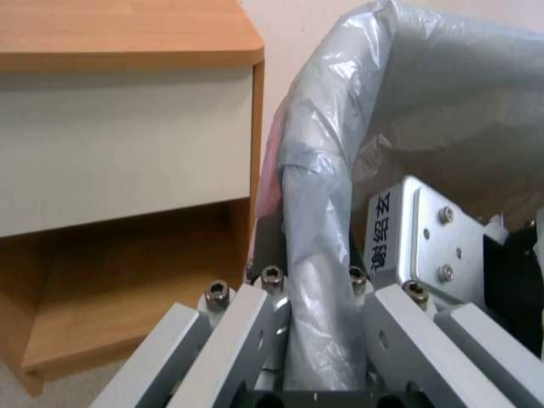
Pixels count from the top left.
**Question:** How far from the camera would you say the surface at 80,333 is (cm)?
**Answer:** 47.5 cm

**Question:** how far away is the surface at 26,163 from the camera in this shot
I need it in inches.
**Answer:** 11.2 in

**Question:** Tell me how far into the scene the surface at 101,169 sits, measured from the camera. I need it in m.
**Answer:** 0.312 m

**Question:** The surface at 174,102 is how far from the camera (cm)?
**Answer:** 29.7 cm

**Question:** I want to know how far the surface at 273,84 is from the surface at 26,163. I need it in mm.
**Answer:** 514 mm

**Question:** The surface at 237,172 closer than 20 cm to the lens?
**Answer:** No

